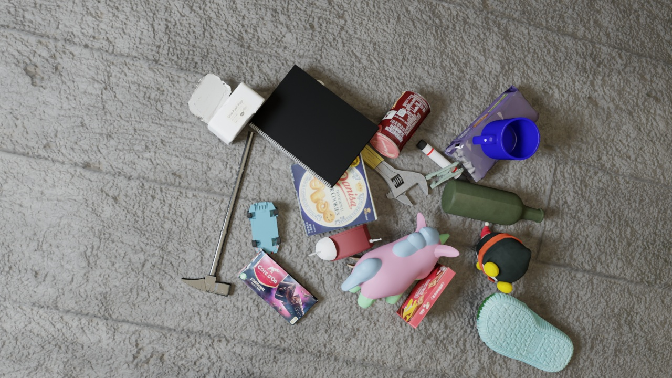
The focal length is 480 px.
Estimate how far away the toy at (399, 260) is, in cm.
91.4
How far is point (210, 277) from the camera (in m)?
0.94
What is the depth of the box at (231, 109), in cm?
90.3
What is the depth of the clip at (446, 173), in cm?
98.7
